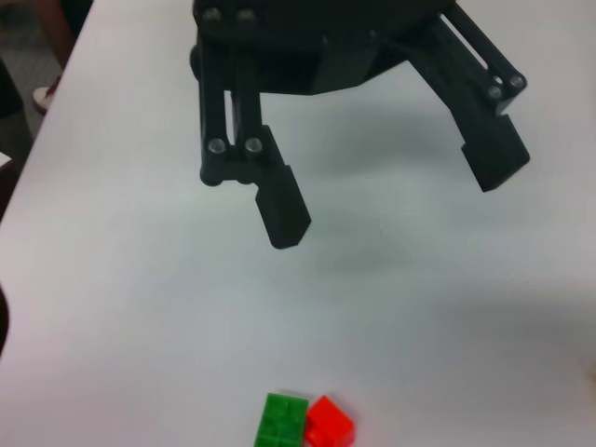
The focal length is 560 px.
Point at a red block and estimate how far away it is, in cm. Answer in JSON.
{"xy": [330, 428], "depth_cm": 20.5}
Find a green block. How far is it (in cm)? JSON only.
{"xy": [282, 424], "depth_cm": 21.0}
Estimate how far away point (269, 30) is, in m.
0.177
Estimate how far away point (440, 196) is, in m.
0.296
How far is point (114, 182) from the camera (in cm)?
31.6
